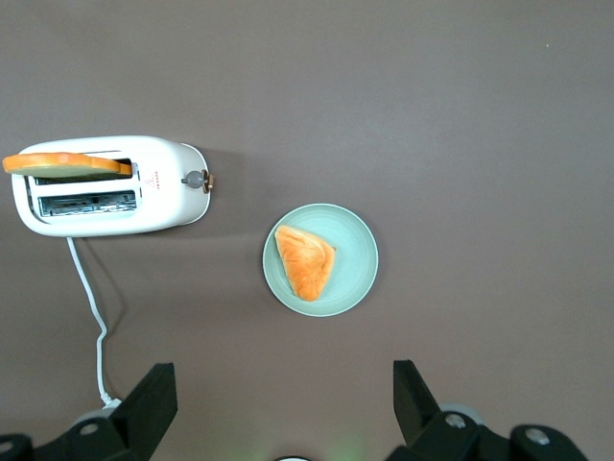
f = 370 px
The toaster seen at (165, 194) relative to the end effector axis, up/down, as seen from the wrist camera? [m] A rough figure will do. 0.06 meters up.
Estimate how much forward motion is left before the fingertips come level with the toaster seen at (165, 194). [m] A rough figure will do. 0.34 meters from the fingertips.
Please report the left/right offset of the toaster seen at (165, 194) from the gripper. [m] A rough figure will do. Something like 0.18 meters left.
